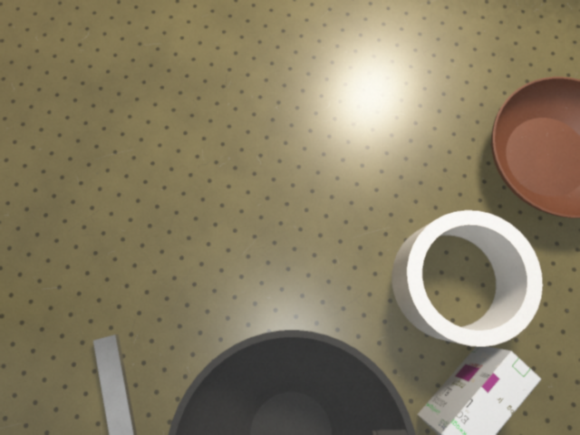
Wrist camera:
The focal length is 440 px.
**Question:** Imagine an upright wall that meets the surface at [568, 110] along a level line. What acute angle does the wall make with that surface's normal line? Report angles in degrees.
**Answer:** 39 deg

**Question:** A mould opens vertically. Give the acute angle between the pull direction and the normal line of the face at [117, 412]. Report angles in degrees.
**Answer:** 0 deg

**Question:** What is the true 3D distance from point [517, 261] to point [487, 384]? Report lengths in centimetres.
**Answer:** 9.3 cm

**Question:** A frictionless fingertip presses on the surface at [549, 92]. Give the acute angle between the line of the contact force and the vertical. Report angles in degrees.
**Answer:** 51 deg

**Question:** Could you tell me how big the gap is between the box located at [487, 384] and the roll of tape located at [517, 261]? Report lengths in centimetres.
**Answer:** 0.6 cm

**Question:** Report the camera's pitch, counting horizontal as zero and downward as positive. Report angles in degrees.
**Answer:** 78 deg

